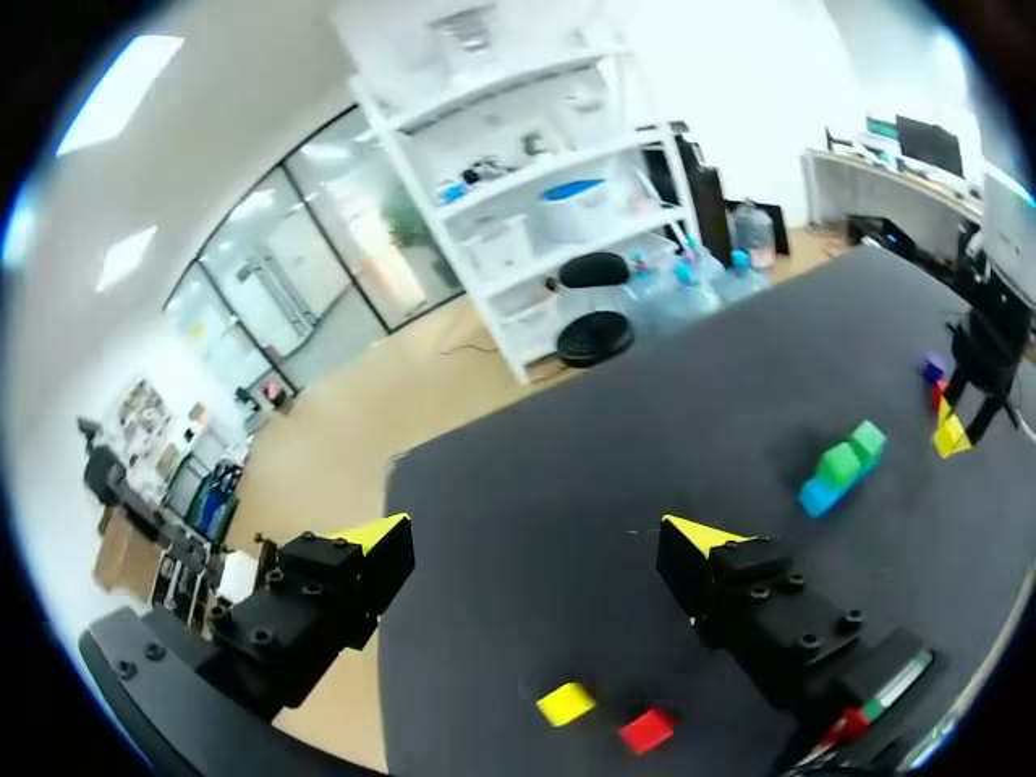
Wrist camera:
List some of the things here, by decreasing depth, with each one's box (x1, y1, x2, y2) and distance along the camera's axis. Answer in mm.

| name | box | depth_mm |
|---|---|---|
| white plastic bin | [500, 295, 560, 363] | 1642 |
| white shelf | [481, 207, 686, 298] | 1394 |
| white plastic bin | [461, 215, 534, 280] | 1376 |
| clear plastic water bottle | [626, 251, 665, 337] | 1343 |
| white plastic bin | [537, 178, 617, 243] | 1285 |
| clear plastic water bottle | [683, 238, 725, 283] | 1257 |
| white shelf | [437, 130, 662, 220] | 1186 |
| clear plastic water bottle | [662, 262, 722, 330] | 1174 |
| clear plastic water bottle | [715, 251, 771, 304] | 1127 |

